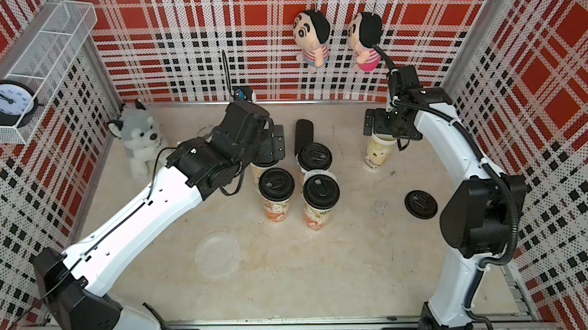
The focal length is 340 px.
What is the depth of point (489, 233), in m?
0.525
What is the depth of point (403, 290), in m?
0.831
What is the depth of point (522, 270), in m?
0.891
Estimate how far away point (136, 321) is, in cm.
56.1
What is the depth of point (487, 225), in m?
0.526
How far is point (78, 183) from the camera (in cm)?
102.5
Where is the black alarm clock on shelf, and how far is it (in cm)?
(10, 104), 65.2 cm
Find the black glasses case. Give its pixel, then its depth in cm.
(304, 129), 113.7 cm
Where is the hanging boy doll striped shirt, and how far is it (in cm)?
(311, 31), 92.9 cm
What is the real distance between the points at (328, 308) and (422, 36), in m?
0.851
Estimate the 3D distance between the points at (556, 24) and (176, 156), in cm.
89.5
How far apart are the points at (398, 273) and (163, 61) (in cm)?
95.1
